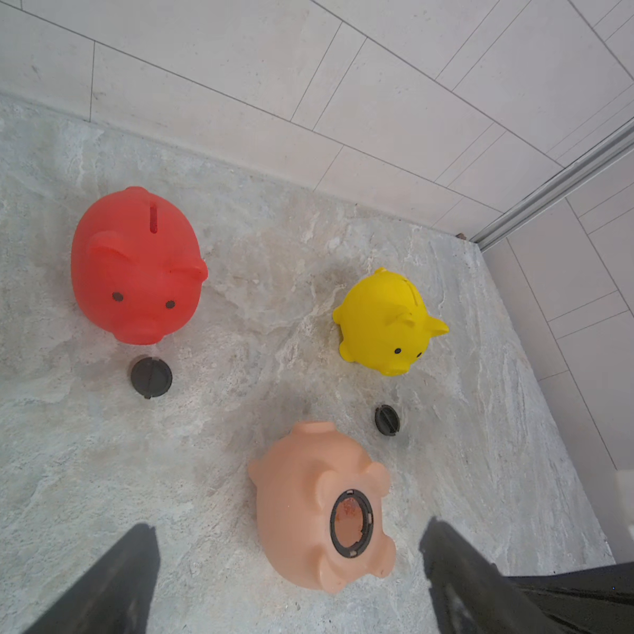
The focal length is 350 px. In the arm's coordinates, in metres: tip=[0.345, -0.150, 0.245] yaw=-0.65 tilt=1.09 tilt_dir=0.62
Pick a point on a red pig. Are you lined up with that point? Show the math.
Red pig: pixel (137, 264)
Where the gripper would land if it went straight down: (140, 552)
Error right in the picture ≈ -0.054 m
Error up in the picture ≈ 0.167 m
Picture right, in the arm's axes = (cos(yaw), sin(yaw)) = (cos(-0.65), sin(-0.65)) = (0.796, -0.605)
Picture up, in the arm's axes = (-sin(yaw), cos(yaw)) = (0.605, 0.796)
Move = error right × picture right + error up × picture up = -0.054 × (0.796, -0.605) + 0.167 × (0.605, 0.796) = (0.058, 0.166) m
Target = tip + move = (0.345, -0.150) + (0.058, 0.166) = (0.403, 0.016) m
Distance to move = √(0.058² + 0.166²) = 0.176 m
Lined up (within 0.02 m)? 0.176 ≥ 0.02, so no
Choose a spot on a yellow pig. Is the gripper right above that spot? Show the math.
Yellow pig: pixel (384, 324)
Where the gripper would land if it went straight down: (140, 552)
Error right in the picture ≈ 0.199 m
Error up in the picture ≈ 0.204 m
Picture right, in the arm's axes = (cos(yaw), sin(yaw)) = (cos(-0.65), sin(-0.65)) = (0.796, -0.605)
Picture up, in the arm's axes = (-sin(yaw), cos(yaw)) = (0.605, 0.796)
Move = error right × picture right + error up × picture up = 0.199 × (0.796, -0.605) + 0.204 × (0.605, 0.796) = (0.282, 0.042) m
Target = tip + move = (0.345, -0.150) + (0.282, 0.042) = (0.627, -0.108) m
Distance to move = √(0.282² + 0.042²) = 0.285 m
Lined up (within 0.02 m)? 0.285 ≥ 0.02, so no
